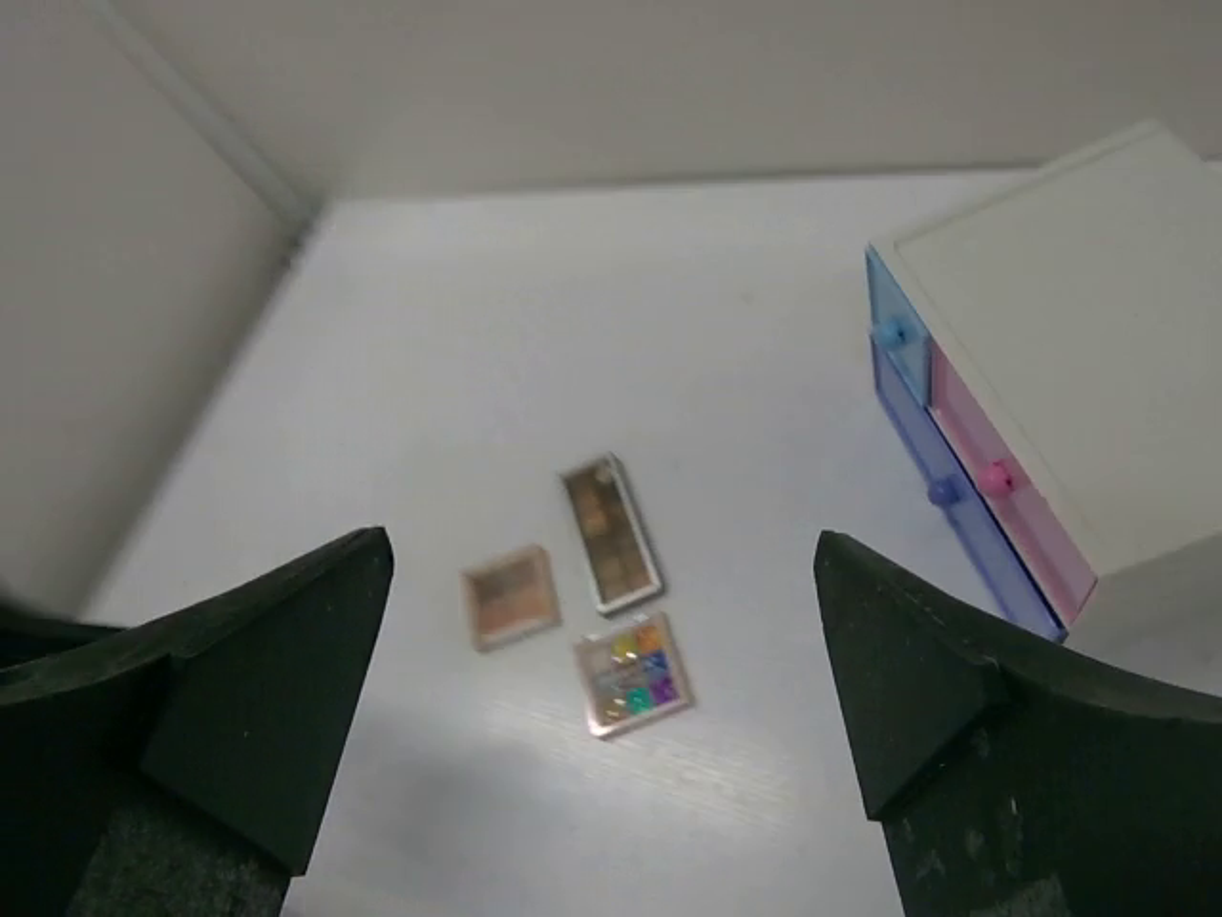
If the round blue knob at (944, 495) were knocked straight sideways toward the closer of the photo's left and right edges, which edge would it head for, left or right?
(A) left
(B) right
B
If the multicoloured palette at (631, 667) is towed to the left on screen, is it being pulled toward the round blue knob?
(A) yes
(B) no
B
